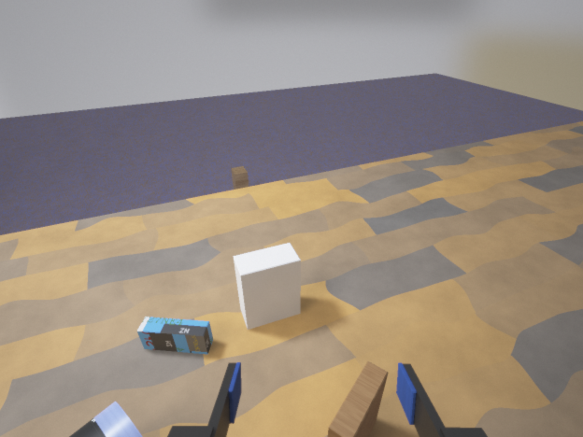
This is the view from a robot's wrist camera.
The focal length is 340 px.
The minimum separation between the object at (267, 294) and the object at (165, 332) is 3.6 cm.
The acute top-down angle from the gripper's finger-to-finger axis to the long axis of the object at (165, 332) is 5 deg.
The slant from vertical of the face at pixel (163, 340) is 0 deg.
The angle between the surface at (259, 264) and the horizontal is 1 deg.
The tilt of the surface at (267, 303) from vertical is 0 deg.
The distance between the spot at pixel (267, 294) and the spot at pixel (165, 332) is 10.3 cm.
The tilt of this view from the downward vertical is 57 deg.
